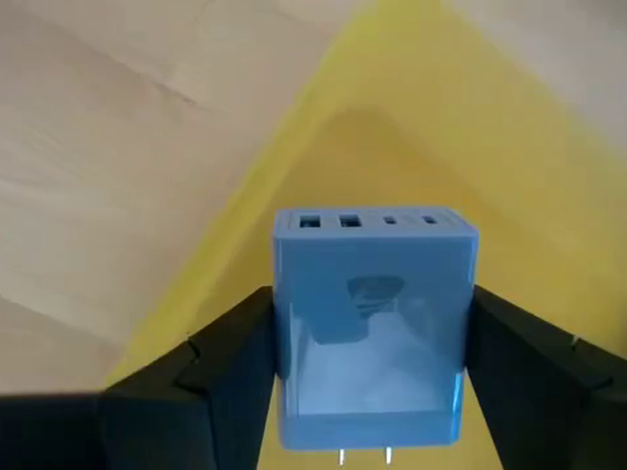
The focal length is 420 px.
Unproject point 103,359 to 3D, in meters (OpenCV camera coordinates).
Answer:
(-0.077, 0.046, 0.159)

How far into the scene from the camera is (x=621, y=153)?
183 mm

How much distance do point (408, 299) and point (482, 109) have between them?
4.69 inches

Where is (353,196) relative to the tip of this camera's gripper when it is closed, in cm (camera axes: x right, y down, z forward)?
(0.0, -3.4, 6.0)

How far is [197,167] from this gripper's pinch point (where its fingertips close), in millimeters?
91

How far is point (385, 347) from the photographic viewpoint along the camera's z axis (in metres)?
0.092

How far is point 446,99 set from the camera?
0.172 meters

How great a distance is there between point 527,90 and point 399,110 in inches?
2.31

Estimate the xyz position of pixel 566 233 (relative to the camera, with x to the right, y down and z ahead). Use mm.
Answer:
(113, -1, 181)

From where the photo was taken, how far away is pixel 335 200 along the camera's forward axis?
6.60 inches

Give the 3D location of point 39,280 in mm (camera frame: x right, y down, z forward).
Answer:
(-98, 16, 156)

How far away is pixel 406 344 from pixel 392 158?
0.096 m

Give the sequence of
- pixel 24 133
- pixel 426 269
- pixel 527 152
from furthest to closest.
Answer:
pixel 527 152, pixel 24 133, pixel 426 269

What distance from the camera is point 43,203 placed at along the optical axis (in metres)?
0.155

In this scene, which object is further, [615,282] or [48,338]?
[615,282]

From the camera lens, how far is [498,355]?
0.081 m

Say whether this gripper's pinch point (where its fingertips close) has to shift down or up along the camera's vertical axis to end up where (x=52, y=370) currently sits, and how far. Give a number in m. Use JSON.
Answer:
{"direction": "down", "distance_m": 0.030}

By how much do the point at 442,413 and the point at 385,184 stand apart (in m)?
0.096

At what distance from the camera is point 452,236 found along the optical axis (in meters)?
0.086

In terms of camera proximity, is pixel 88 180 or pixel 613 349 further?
pixel 613 349

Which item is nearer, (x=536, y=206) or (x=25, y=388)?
(x=25, y=388)

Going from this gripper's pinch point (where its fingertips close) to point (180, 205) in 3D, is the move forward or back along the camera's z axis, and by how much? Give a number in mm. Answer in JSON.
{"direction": "forward", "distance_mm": 52}

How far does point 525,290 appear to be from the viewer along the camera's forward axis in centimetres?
18.0

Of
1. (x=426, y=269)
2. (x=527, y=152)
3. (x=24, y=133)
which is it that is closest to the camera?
(x=426, y=269)

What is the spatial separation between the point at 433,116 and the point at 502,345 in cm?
11.6

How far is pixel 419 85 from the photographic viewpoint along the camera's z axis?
170 mm

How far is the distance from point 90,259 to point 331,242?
0.364 feet
